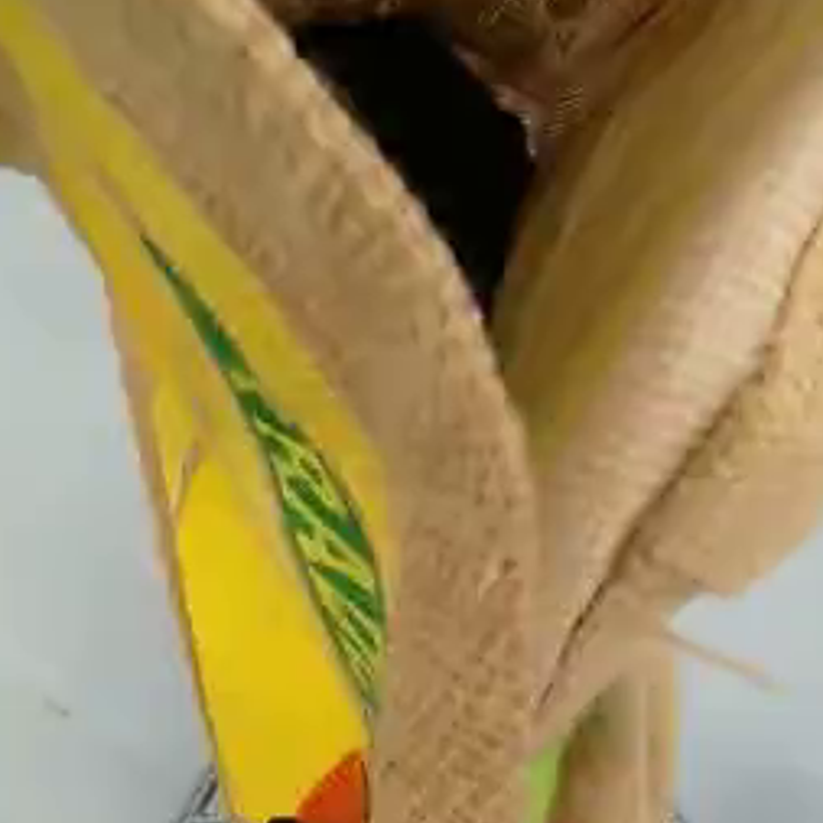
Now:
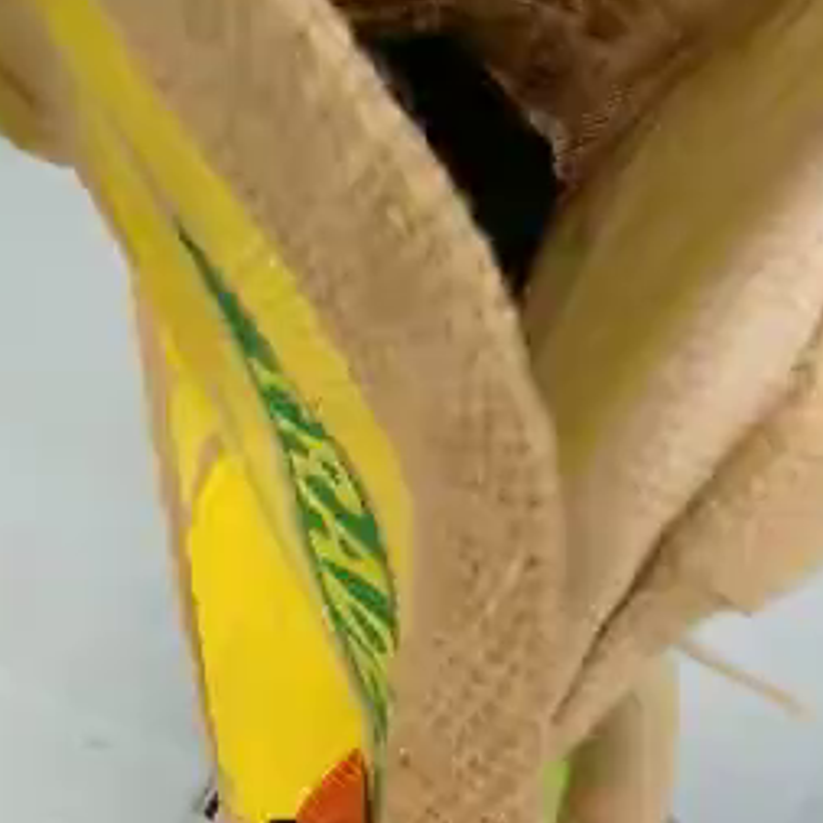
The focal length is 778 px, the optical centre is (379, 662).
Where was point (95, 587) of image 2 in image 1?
[83, 515]
